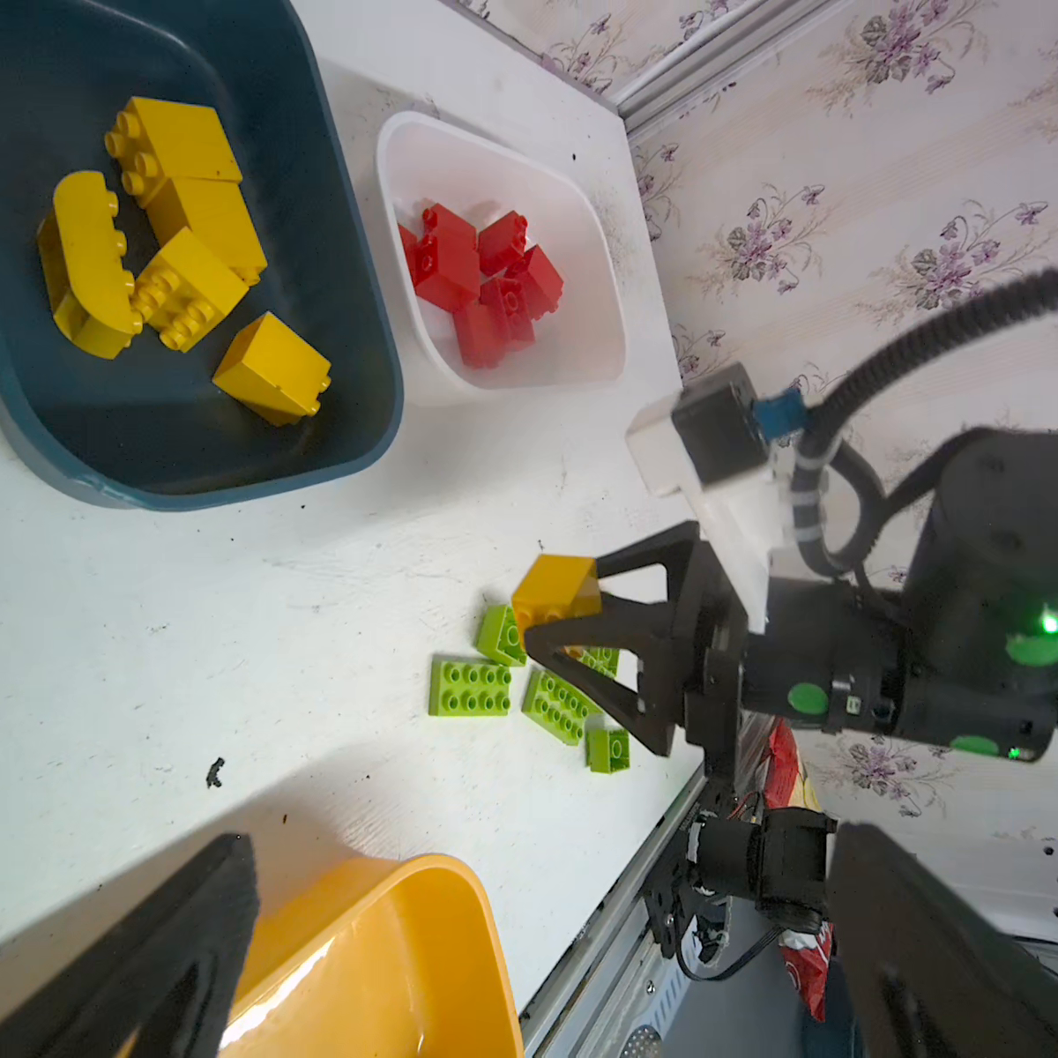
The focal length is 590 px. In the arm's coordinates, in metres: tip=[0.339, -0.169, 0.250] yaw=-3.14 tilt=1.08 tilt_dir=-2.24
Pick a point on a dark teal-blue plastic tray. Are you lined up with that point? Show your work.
Dark teal-blue plastic tray: pixel (11, 78)
Spot straight below the gripper: (113, 773)
Gap right in the picture ≈ -0.088 m
Gap up in the picture ≈ 0.263 m
Picture right, in the arm's axes = (cos(yaw), sin(yaw)) = (cos(-3.14), sin(-3.14)) = (-1.000, -0.002)
Picture up, in the arm's axes = (-sin(yaw), cos(yaw)) = (0.002, -1.000)
Move = gap right × picture right + gap up × picture up = -0.088 × (-1.000, -0.002) + 0.263 × (0.002, -1.000) = (0.089, -0.263) m
New position = tip + move = (0.339, -0.169) + (0.089, -0.263) = (0.428, -0.432) m
Distance to move = √(0.089² + (-0.263)²) = 0.278 m
Lined up (within 0.02 m)? 0.278 ≥ 0.02, so no
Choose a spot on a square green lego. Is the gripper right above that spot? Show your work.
Square green lego: pixel (469, 685)
Spot straight below the gripper: (113, 773)
Gap right in the picture ≈ 0.188 m
Gap up in the picture ≈ 0.040 m
Picture right, in the arm's axes = (cos(yaw), sin(yaw)) = (cos(-3.14), sin(-3.14)) = (-1.000, -0.002)
Picture up, in the arm's axes = (-sin(yaw), cos(yaw)) = (0.002, -1.000)
Move = gap right × picture right + gap up × picture up = 0.188 × (-1.000, -0.002) + 0.040 × (0.002, -1.000) = (-0.188, -0.040) m
New position = tip + move = (0.339, -0.169) + (-0.188, -0.040) = (0.151, -0.209) m
Distance to move = √((-0.188)² + (-0.040)²) = 0.192 m
Lined up (within 0.02 m)? 0.192 ≥ 0.02, so no
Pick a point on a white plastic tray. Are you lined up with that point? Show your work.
White plastic tray: pixel (446, 167)
Spot straight below the gripper: (113, 773)
Gap right in the picture ≈ 0.116 m
Gap up in the picture ≈ 0.357 m
Picture right, in the arm's axes = (cos(yaw), sin(yaw)) = (cos(-3.14), sin(-3.14)) = (-1.000, -0.002)
Picture up, in the arm's axes = (-sin(yaw), cos(yaw)) = (0.002, -1.000)
Move = gap right × picture right + gap up × picture up = 0.116 × (-1.000, -0.002) + 0.357 × (0.002, -1.000) = (-0.115, -0.357) m
New position = tip + move = (0.339, -0.169) + (-0.115, -0.357) = (0.224, -0.526) m
Distance to move = √((-0.115)² + (-0.357)²) = 0.375 m
Lined up (within 0.02 m)? 0.375 ≥ 0.02, so no
